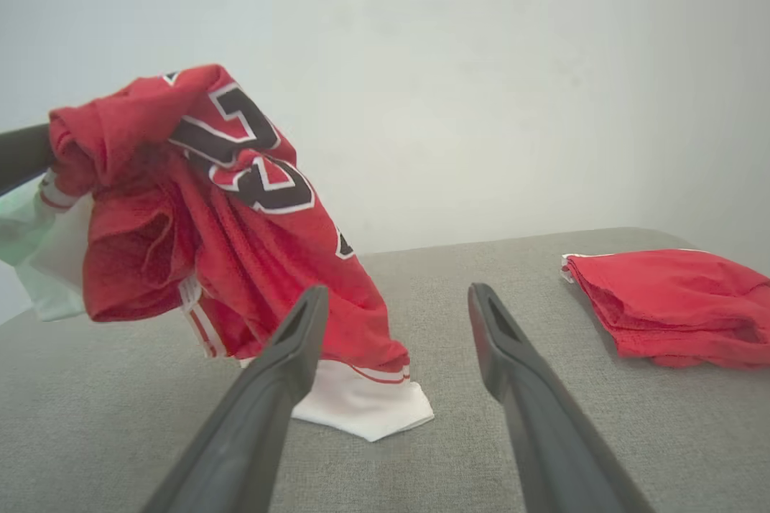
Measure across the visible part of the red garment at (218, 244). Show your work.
Physical span ≈ 13.6 cm
Endpoints: (86, 305), (318, 199)
Apparent span = √((318 - 86)² + (305 - 199)²) = 255 px
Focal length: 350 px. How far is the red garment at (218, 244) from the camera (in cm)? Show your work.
Distance from the camera = focal length × physical span / apparent span = 350 × 13.6 / 255 = 18.7 cm
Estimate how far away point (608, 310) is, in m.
0.289
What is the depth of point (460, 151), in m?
0.623
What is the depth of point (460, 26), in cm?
54.0
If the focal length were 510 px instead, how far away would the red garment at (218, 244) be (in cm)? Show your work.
Distance from the camera = focal length × physical span / apparent span = 510 × 13.6 / 255 = 27.2 cm
